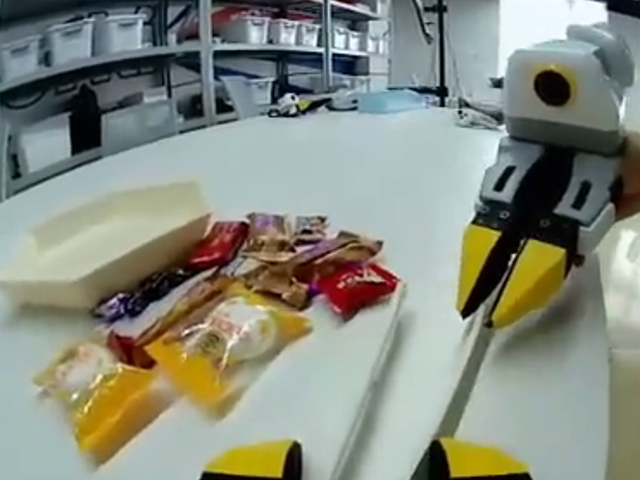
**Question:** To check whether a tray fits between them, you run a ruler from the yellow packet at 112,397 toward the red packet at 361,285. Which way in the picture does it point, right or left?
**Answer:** Right.

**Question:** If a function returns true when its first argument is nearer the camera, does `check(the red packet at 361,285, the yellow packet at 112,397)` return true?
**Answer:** No.

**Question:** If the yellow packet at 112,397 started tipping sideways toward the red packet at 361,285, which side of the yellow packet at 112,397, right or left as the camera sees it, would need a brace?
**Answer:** Right.

